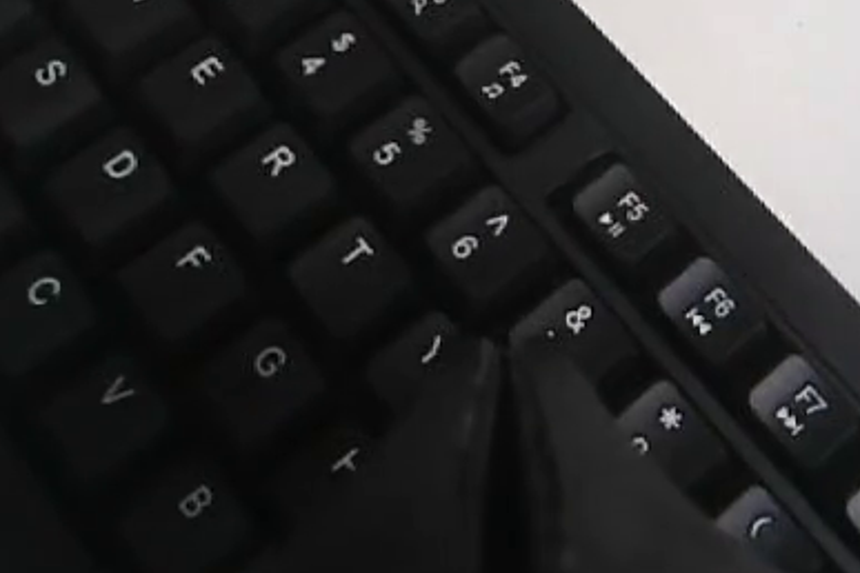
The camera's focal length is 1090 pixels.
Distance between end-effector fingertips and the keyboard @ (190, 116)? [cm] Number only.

8.0

